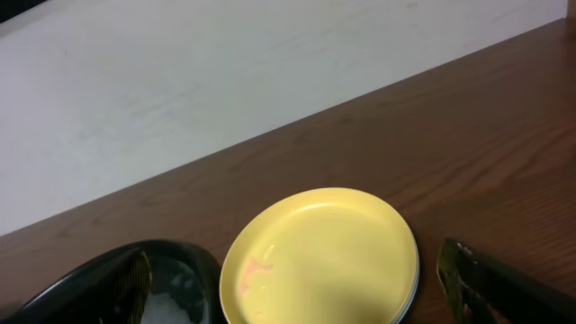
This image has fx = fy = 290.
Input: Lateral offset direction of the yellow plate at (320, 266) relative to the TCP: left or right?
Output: Right.
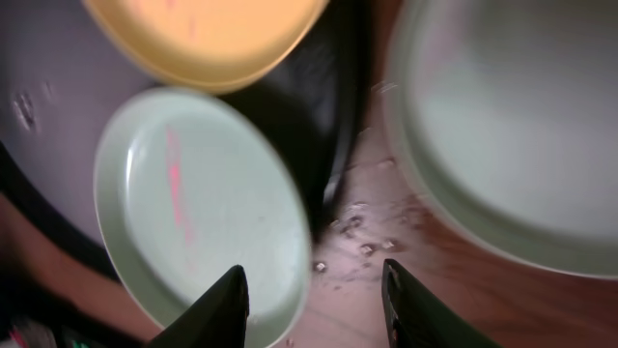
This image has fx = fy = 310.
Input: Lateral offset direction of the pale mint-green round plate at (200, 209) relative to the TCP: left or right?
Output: Left.
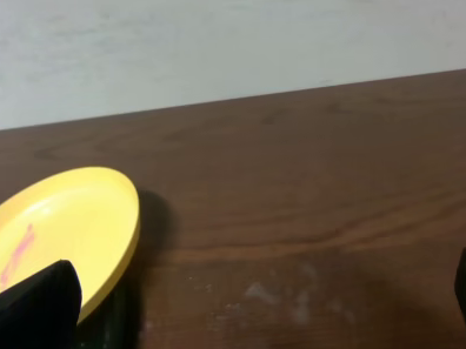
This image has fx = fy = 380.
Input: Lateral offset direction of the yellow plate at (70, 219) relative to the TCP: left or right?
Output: Left.
